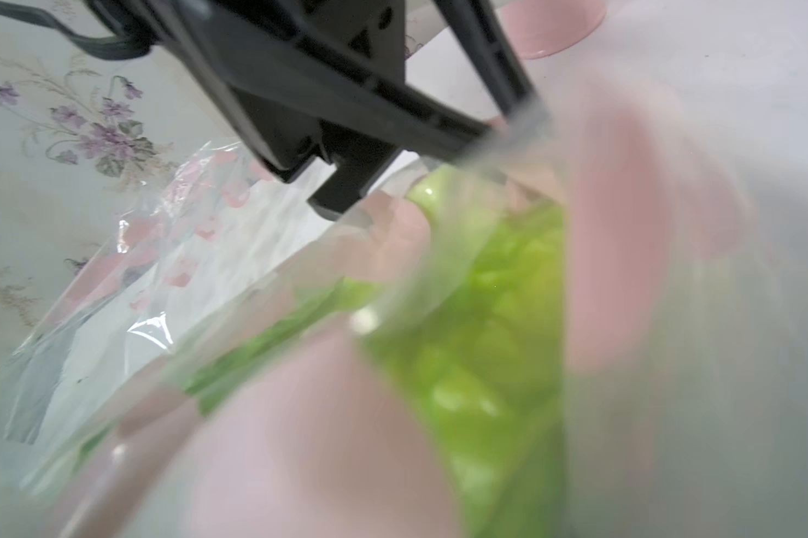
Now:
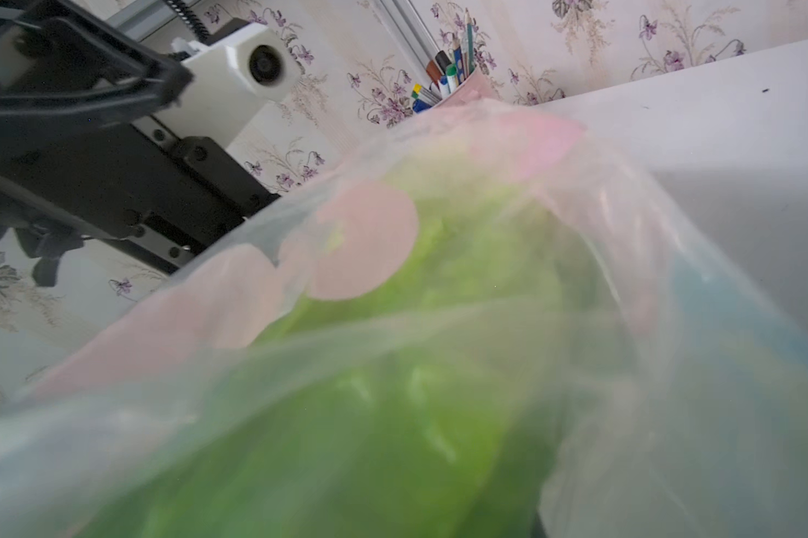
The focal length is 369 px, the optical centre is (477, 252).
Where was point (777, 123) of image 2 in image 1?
out of view
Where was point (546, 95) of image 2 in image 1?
out of view
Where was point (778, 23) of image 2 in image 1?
out of view
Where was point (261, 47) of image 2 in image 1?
moved
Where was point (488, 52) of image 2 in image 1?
out of view
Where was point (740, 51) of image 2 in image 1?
out of view
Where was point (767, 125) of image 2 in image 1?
out of view
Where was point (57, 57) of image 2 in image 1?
moved
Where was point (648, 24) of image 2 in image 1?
out of view
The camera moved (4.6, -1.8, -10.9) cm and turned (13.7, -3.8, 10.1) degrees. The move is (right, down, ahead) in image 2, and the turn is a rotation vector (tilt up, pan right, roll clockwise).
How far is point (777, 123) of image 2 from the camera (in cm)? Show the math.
Same point in image 1: out of view, so can't triangulate
Depth by eye: about 25.7 cm
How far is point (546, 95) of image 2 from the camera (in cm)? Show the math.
Same point in image 1: out of view, so can't triangulate
Depth by eye: about 58.3 cm
